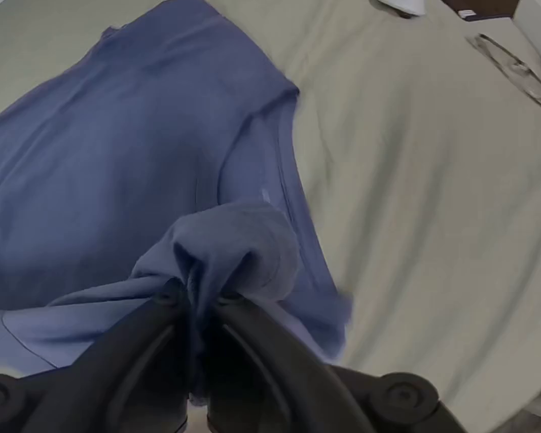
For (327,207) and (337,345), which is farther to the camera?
(327,207)

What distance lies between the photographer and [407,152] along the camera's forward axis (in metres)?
0.243

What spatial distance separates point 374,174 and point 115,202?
0.768 ft

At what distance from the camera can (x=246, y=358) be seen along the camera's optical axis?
76mm

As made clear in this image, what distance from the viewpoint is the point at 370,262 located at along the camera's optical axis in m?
0.224

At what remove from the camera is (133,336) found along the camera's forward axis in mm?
71

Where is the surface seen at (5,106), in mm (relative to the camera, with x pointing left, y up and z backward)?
(427, 167, -301)

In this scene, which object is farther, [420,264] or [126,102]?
[126,102]

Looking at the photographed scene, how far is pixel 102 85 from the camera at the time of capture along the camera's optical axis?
274 mm

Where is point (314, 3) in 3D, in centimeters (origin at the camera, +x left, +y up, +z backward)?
(-7.2, 25.9, -29.7)

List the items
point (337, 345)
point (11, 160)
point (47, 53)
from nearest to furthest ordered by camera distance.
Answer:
point (337, 345)
point (11, 160)
point (47, 53)

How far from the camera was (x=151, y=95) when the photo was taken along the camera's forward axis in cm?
26.9

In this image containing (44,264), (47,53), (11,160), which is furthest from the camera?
(47,53)

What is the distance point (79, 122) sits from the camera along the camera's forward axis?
263mm

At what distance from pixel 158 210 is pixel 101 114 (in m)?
0.143

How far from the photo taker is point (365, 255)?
22.6 centimetres

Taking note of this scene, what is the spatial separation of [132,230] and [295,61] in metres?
0.236

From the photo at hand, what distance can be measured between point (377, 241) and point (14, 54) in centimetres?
68.5

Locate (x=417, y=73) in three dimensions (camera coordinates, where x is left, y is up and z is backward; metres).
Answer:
(-0.166, 0.138, -0.262)

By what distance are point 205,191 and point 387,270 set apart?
0.539 ft

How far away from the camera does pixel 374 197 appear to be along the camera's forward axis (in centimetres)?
23.6

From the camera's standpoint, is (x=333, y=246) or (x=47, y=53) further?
(x=47, y=53)

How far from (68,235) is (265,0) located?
0.372m
